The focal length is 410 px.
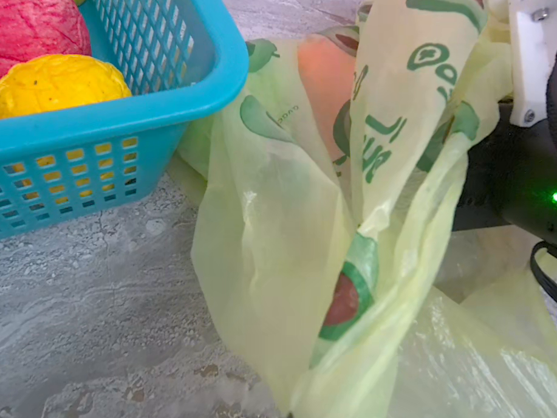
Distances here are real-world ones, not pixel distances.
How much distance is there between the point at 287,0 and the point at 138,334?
1.001 feet

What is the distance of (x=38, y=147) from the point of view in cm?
14.5

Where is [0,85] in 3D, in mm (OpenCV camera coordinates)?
(-133, -56, 204)

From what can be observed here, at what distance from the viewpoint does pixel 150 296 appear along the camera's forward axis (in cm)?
22.2

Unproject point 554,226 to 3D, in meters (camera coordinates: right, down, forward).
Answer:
(0.126, 0.007, 0.181)

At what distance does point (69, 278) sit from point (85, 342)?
33mm

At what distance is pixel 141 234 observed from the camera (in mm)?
238

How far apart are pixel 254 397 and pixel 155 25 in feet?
0.64

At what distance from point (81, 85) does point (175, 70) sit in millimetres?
46

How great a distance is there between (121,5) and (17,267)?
6.28 inches

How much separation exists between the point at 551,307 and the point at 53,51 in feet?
1.13

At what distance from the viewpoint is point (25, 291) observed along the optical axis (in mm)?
211

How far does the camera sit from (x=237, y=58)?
18.2 centimetres

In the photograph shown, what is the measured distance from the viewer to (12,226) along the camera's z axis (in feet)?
0.69

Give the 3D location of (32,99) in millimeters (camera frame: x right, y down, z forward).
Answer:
(-116, -48, 199)

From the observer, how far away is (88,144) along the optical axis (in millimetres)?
159

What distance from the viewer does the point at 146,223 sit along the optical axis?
0.794 feet

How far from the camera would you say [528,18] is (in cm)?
17.6
